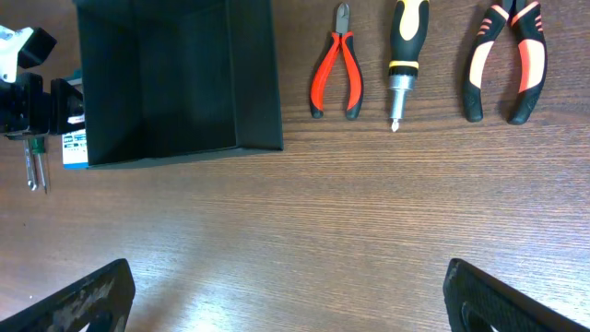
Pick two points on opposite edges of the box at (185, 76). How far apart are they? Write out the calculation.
Physical size ≈ 21.3 cm
Edges: (84, 85), (276, 69)
Size in the image = √((276 - 84)² + (85 - 69)²) = 193 px
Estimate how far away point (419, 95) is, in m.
0.269
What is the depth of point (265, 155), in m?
0.330
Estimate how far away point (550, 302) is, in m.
0.234
